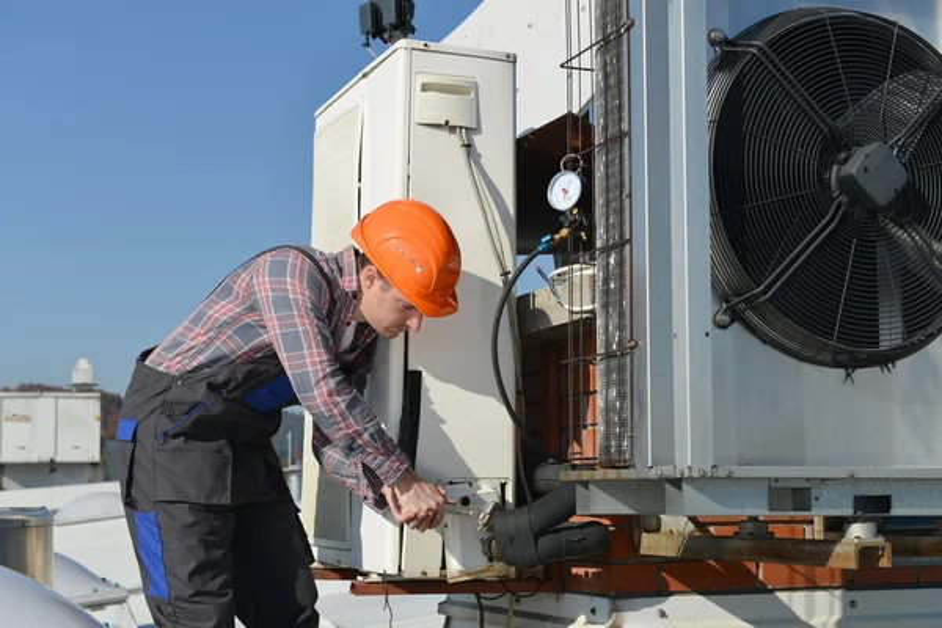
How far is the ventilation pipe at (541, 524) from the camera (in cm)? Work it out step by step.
Opposite edges: (491, 549), (608, 528)
Actual span: about 35.4 cm
Apparent span = sqrt((608 - 491)^2 + (549 - 528)^2) = 119 px
Focal length: about 1200 px
Depth = focal length * actual span / apparent span = 1200 * 35.4 / 119 = 357.0 cm
